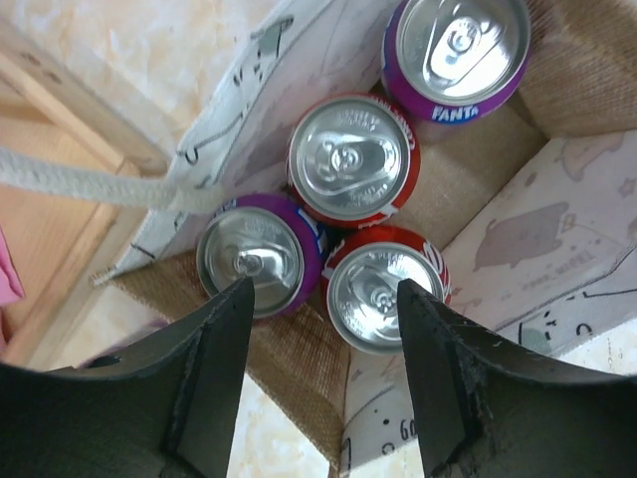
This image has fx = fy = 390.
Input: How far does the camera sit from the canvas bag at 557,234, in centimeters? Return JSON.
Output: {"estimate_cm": 18.6}
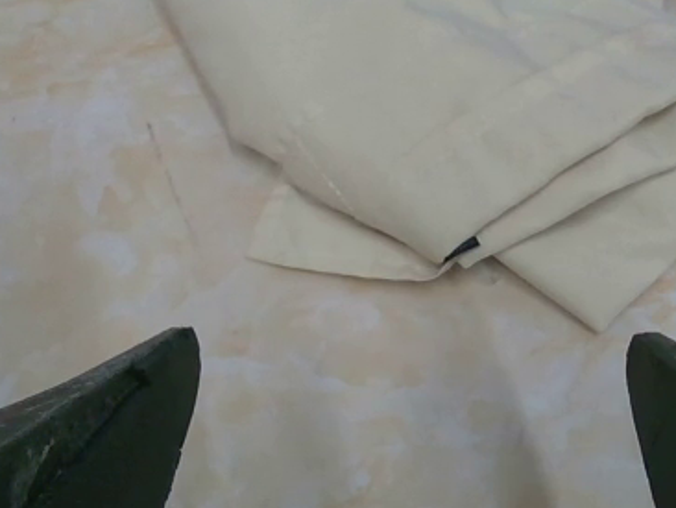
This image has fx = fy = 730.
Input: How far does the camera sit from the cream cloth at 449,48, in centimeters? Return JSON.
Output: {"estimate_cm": 24.9}
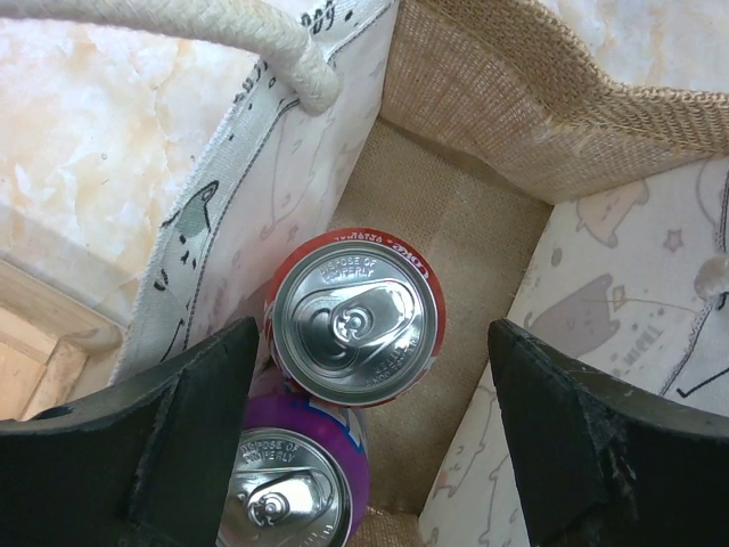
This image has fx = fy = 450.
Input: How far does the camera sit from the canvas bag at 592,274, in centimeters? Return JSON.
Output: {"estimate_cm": 18.9}
